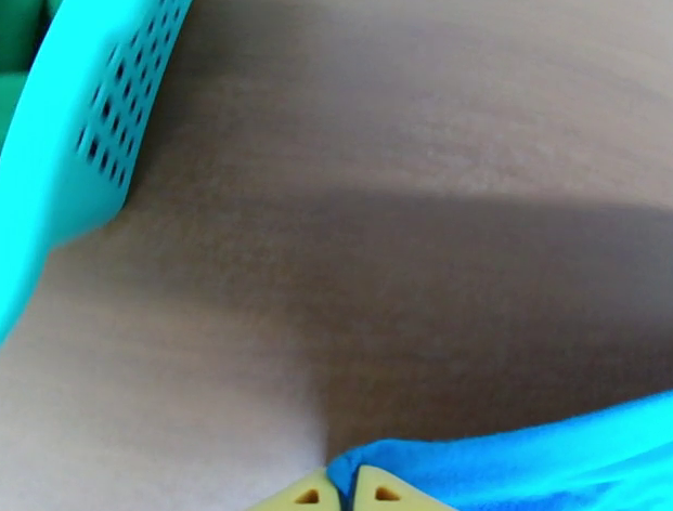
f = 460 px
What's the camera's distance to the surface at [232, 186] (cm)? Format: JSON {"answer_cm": 15.7}
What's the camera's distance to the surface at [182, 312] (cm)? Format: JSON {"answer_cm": 15.4}
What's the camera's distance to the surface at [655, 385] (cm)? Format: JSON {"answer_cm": 16.1}
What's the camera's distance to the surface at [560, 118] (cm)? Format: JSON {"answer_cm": 16.6}
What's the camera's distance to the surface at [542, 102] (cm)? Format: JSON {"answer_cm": 16.5}
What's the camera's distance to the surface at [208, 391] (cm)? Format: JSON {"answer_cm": 15.3}
